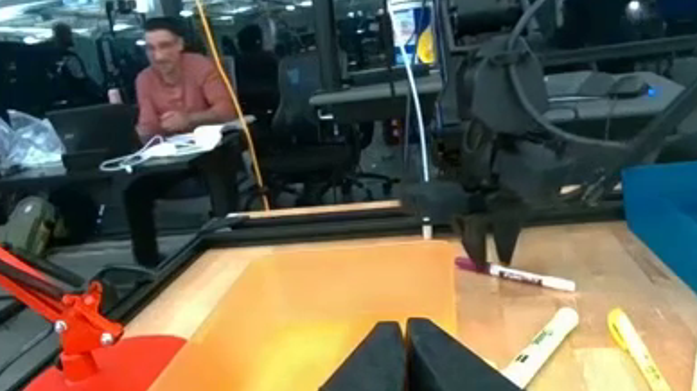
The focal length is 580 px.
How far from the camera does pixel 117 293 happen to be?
649 mm

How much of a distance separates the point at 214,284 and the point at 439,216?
0.970 ft

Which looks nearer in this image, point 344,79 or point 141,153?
point 344,79

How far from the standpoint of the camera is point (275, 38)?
3478 millimetres

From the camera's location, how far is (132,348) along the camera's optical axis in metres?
0.484

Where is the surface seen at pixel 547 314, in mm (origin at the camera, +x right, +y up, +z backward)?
(176, -106, -506)

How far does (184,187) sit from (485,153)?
2.013m

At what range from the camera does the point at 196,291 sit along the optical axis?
26.21 inches

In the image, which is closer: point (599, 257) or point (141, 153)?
point (599, 257)

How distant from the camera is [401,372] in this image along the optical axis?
79 mm

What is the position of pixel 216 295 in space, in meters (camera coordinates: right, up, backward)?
(-0.148, -0.112, -0.645)

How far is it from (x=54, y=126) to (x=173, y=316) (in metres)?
2.025

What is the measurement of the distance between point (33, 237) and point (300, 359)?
3.772 m

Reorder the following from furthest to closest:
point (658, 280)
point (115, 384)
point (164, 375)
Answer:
point (658, 280) → point (115, 384) → point (164, 375)

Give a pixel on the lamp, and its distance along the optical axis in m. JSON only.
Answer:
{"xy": [67, 386], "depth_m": 0.434}

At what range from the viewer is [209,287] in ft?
2.207

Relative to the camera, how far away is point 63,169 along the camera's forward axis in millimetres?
2262

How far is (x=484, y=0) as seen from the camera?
1.768ft
